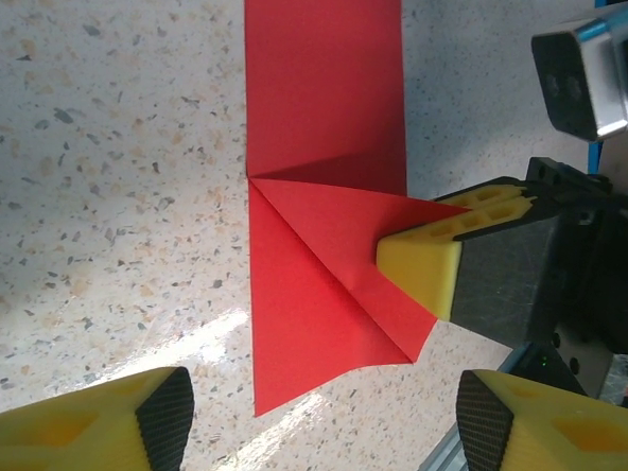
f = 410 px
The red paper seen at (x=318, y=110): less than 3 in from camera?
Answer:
No
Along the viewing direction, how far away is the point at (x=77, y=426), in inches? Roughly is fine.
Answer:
Its depth is about 3 in.
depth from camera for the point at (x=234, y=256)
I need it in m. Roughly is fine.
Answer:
The depth is 0.16 m.
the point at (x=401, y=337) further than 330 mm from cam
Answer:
No
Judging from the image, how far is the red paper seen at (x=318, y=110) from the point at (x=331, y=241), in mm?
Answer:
Somewhere around 59 mm.
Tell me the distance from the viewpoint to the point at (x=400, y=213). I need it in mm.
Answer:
About 175 mm.
